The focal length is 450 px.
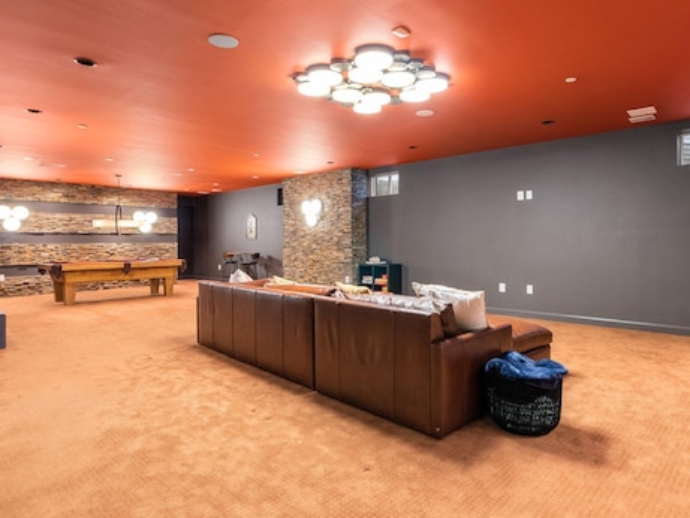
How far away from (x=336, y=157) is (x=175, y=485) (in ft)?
20.0

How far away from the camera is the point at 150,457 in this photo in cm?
265

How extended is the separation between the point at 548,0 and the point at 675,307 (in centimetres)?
461

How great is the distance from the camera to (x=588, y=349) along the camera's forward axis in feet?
15.7

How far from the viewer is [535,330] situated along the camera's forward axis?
148 inches

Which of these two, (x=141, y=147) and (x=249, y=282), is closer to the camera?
(x=249, y=282)

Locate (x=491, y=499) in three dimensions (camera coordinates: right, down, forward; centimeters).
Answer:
(70, 113, 212)

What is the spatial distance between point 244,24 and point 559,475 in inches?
128

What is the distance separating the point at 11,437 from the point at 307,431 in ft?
6.06

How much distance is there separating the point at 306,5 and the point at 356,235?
6338mm

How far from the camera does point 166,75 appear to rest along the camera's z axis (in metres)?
3.88

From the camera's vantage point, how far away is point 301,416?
316 cm

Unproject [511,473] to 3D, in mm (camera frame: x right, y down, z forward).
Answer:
(875, 1118, 2338)

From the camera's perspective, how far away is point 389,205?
8630 mm

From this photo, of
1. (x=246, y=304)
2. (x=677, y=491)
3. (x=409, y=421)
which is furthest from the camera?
(x=246, y=304)

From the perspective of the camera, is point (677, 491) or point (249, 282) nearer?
point (677, 491)

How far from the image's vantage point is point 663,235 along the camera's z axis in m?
5.40

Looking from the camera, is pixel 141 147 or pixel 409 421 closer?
pixel 409 421

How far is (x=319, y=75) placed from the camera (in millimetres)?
3567

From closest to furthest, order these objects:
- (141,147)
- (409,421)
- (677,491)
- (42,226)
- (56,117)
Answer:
(677,491)
(409,421)
(56,117)
(141,147)
(42,226)

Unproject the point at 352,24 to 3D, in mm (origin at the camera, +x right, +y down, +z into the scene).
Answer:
(54, -1548, 2863)

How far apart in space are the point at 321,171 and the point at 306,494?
302 inches

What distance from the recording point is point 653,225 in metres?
5.48
